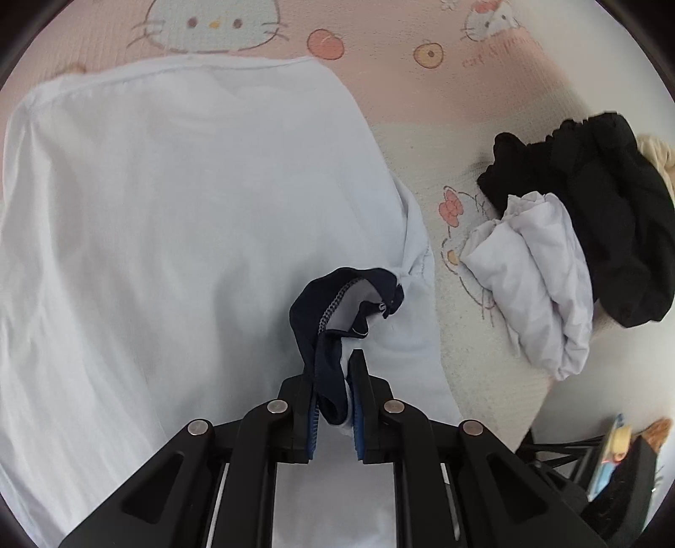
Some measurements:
* **true distance the spot at pixel column 430, row 276 to the spot at pixel column 267, row 199 (mm):** 118
* **est. distance the spot at pixel column 364, row 334 to the spot at pixel column 516, row 180 (mm):** 288
* **the spot at pixel column 271, row 204 / the spot at pixel column 490, row 178 distance (mm):** 290
